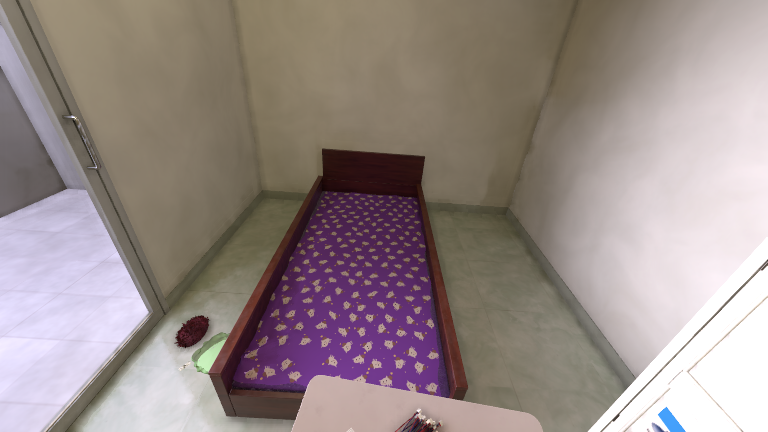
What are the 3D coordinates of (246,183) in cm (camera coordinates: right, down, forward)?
(-123.5, -29.2, 255.2)

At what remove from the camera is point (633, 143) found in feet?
5.046

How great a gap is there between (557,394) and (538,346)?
268mm

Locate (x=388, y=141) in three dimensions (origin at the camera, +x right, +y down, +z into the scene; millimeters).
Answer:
(42, -690, 2630)

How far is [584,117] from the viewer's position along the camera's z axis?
6.331 ft

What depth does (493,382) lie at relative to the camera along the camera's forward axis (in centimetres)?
145.0

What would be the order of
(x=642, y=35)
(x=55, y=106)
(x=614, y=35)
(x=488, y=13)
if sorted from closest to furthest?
(x=55, y=106)
(x=642, y=35)
(x=614, y=35)
(x=488, y=13)

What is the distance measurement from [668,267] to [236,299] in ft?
7.576

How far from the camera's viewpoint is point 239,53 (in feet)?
7.472

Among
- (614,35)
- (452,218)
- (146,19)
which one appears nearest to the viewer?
(146,19)

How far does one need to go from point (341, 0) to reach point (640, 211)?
235.8 cm

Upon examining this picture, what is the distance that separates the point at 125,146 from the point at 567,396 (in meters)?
2.450

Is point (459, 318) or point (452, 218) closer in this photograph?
point (459, 318)

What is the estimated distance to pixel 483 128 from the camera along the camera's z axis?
2555 millimetres

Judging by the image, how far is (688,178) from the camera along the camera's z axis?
1.251 m

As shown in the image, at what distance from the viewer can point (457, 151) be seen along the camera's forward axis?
2667 mm

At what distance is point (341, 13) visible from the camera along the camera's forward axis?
2.142 meters

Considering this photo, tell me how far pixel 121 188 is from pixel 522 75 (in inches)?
108.80

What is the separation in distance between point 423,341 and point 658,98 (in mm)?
1682

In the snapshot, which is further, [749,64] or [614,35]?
[614,35]

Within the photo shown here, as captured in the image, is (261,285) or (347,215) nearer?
(261,285)

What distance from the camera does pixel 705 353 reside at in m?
0.692

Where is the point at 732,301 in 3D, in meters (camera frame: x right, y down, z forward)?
(0.792, 0.194, 0.646)
